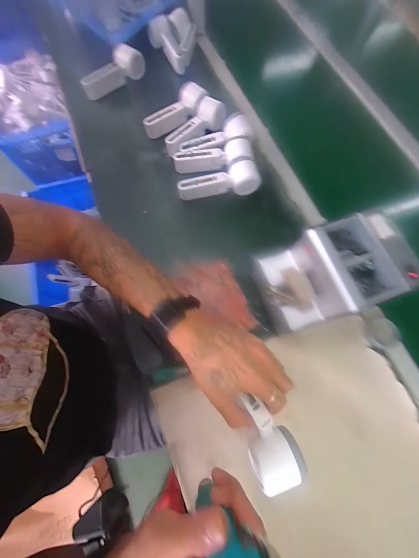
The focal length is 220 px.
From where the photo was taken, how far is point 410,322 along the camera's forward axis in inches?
21.33

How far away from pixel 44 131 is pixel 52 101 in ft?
0.455

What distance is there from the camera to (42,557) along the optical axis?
27.2cm

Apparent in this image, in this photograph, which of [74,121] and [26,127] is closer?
[74,121]

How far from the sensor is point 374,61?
0.923 metres

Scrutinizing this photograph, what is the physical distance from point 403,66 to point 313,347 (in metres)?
1.252

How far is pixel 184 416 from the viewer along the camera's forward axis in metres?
0.355

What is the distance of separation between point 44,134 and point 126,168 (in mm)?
708

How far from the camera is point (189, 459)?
33.5 centimetres

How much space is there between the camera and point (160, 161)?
474 mm

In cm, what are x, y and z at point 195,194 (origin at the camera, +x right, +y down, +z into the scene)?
(-2.9, -17.8, 46.5)

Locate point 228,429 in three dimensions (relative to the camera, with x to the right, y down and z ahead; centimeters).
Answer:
(2.9, 23.5, 34.3)

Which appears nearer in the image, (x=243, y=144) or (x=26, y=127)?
(x=243, y=144)

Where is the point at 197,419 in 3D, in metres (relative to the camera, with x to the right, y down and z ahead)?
(-0.018, 0.224, 0.352)

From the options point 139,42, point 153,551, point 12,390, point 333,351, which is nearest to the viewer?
point 153,551

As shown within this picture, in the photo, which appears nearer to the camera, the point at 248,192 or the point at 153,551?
the point at 153,551

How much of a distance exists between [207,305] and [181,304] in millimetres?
96

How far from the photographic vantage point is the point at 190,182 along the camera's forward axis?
1.427ft

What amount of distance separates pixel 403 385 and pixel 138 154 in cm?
67.1

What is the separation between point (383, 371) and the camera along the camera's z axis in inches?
15.20

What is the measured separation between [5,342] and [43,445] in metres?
0.131

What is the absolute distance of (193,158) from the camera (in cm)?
45.4

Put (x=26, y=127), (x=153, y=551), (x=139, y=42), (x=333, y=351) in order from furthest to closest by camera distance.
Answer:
1. (x=26, y=127)
2. (x=139, y=42)
3. (x=333, y=351)
4. (x=153, y=551)
